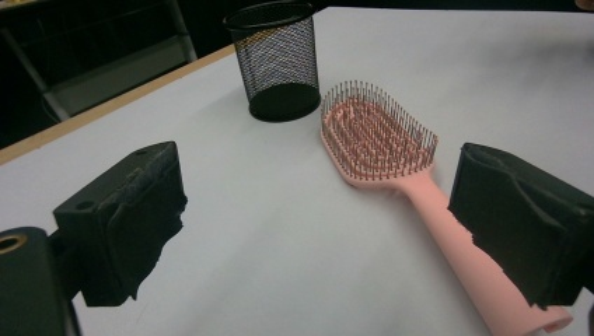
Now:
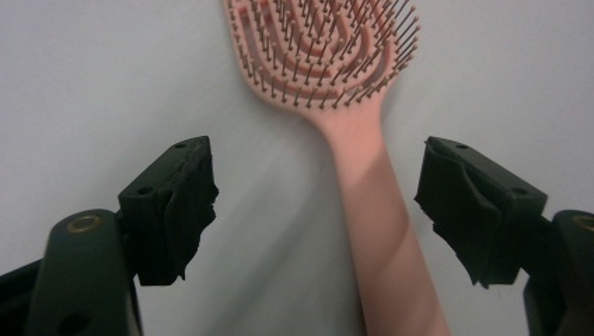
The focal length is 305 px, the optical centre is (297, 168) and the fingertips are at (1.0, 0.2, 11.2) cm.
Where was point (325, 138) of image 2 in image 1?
[403, 192]
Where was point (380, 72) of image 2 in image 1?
[424, 163]
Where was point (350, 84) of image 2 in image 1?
[408, 167]
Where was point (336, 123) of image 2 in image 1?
[407, 181]
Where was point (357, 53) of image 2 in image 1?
[408, 158]
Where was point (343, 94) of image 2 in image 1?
[406, 170]
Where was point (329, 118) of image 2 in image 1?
[401, 179]
